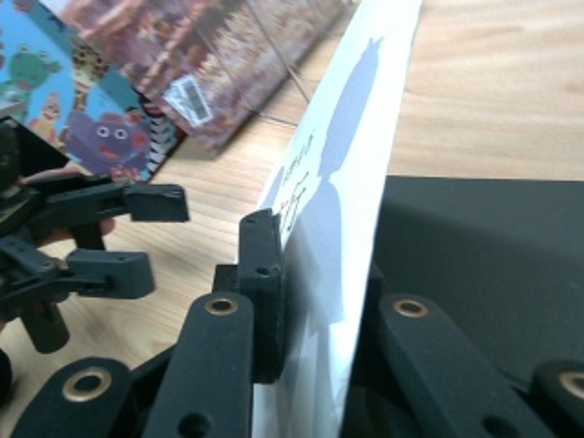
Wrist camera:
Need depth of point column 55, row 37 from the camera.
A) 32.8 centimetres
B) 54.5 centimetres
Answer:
A
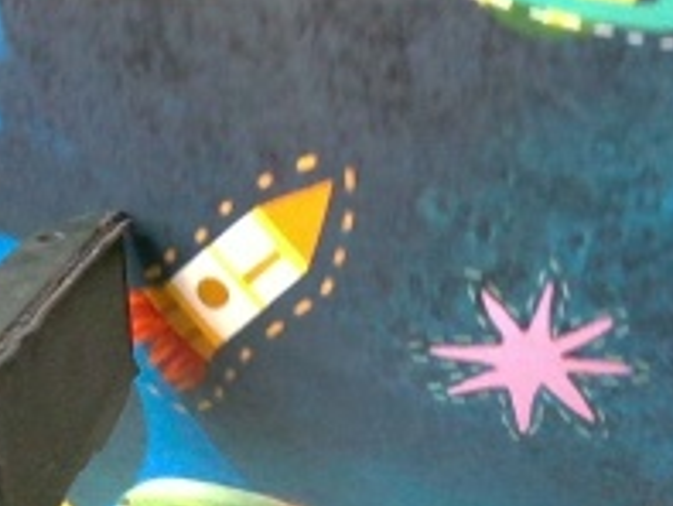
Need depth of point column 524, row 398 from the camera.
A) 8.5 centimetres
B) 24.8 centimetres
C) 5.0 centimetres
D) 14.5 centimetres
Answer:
A
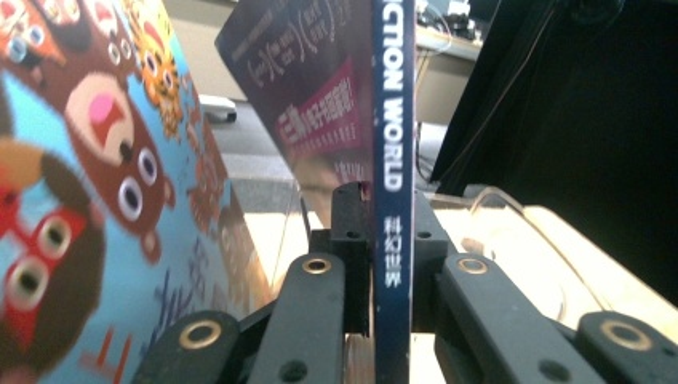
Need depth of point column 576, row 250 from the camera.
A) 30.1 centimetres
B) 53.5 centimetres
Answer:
B
